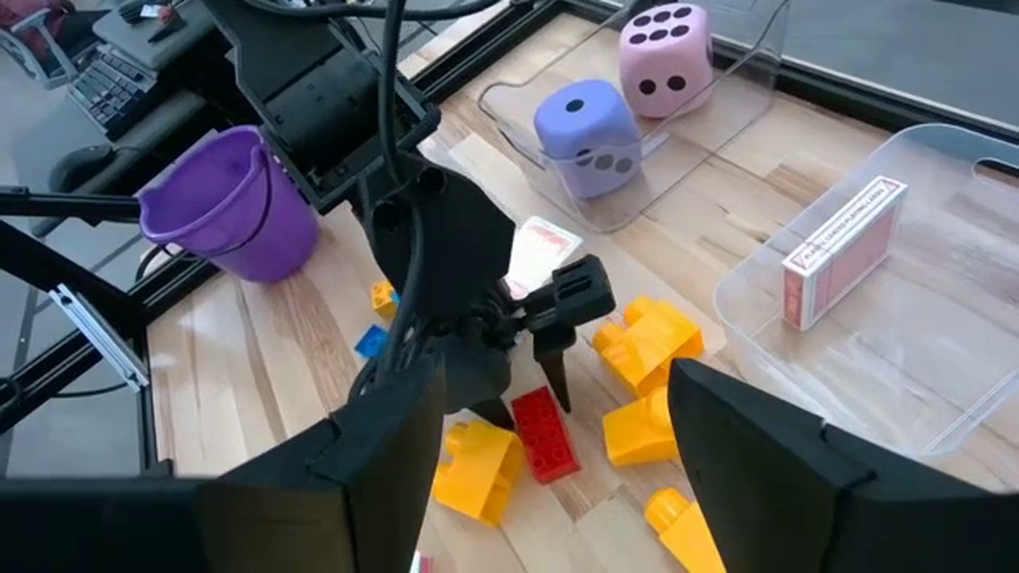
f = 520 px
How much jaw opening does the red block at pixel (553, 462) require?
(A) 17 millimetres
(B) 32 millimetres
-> B
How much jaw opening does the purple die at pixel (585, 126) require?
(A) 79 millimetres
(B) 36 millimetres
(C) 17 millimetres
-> A
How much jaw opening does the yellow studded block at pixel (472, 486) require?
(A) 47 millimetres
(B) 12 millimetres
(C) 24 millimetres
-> A
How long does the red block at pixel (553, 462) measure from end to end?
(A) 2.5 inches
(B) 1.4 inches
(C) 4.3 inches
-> A
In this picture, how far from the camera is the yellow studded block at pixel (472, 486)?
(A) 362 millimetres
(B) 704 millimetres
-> A
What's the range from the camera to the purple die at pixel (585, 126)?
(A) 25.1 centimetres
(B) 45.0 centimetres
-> B
